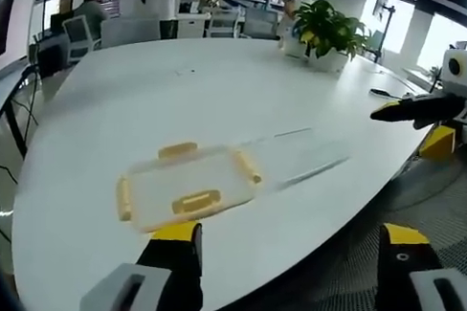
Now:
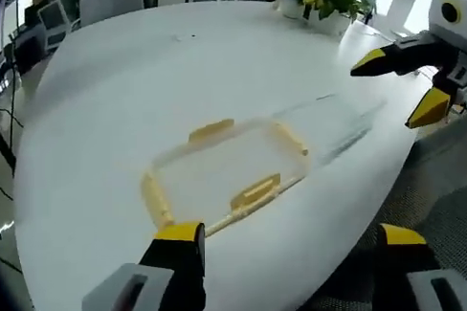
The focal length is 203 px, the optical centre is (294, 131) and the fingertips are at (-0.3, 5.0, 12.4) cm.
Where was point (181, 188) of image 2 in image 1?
[144, 191]
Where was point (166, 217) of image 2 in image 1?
[125, 209]
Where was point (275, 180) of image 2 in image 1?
[212, 195]
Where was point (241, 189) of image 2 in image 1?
[181, 197]
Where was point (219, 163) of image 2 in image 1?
[179, 177]
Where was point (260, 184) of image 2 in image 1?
[198, 195]
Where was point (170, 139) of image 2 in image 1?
[149, 153]
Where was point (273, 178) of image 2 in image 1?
[209, 193]
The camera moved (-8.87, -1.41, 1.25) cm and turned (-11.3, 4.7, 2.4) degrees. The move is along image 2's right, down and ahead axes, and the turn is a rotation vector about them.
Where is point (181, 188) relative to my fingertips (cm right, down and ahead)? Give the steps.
Match in image 1: (144, 191)
Lens distortion: too large to triangulate
Estimated depth ≈ 19.0 cm
Right of the camera ≈ -12.3 cm
Down from the camera ≈ 6.1 cm
Offset = (right, down, depth) - fingertips = (-12.3, 6.1, 19.0) - (-0.3, 5.0, 12.4) = (-12.0, 1.1, 6.6) cm
Between the fingers? no
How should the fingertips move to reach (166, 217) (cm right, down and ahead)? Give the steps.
Match in image 1: (125, 209)
Lens distortion: too large to triangulate
Estimated depth ≈ 16.0 cm
Right of the camera ≈ -12.8 cm
Down from the camera ≈ 8.6 cm
Offset = (right, down, depth) - fingertips = (-12.8, 8.6, 16.0) - (-0.3, 5.0, 12.4) = (-12.5, 3.6, 3.6) cm
Between the fingers? no
